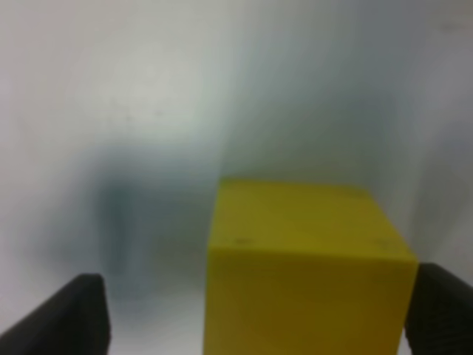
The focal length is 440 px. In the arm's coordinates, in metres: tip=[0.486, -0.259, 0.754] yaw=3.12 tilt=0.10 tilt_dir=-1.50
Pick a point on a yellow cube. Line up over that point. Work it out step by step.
Yellow cube: pixel (307, 266)
Spot straight below the gripper: (252, 294)
Error right in the image ≈ 0.012 m
Error up in the image ≈ 0.018 m
Image right, in the arm's axes = (cos(yaw), sin(yaw)) = (cos(3.12), sin(3.12)) = (-1.000, 0.022)
Image up, in the arm's axes = (-sin(yaw), cos(yaw)) = (-0.022, -1.000)
Move = error right × image right + error up × image up = 0.012 × (-1.000, 0.022) + 0.018 × (-0.022, -1.000) = (-0.012, -0.018) m
New position = tip + move = (0.486, -0.259) + (-0.012, -0.018) = (0.474, -0.277) m
Distance to move = √((-0.012)² + (-0.018)²) = 0.022 m
Lined up before the move (within 0.02 m)? 0.022 ≥ 0.02, so no
